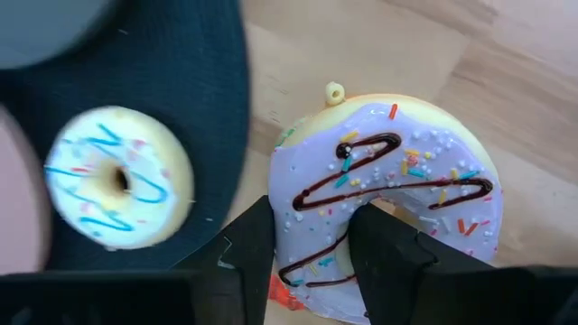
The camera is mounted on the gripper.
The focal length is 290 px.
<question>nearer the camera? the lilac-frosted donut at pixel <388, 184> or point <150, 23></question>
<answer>The lilac-frosted donut at pixel <388, 184></answer>
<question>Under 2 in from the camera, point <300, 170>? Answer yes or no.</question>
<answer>No</answer>
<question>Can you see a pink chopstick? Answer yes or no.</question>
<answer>No</answer>
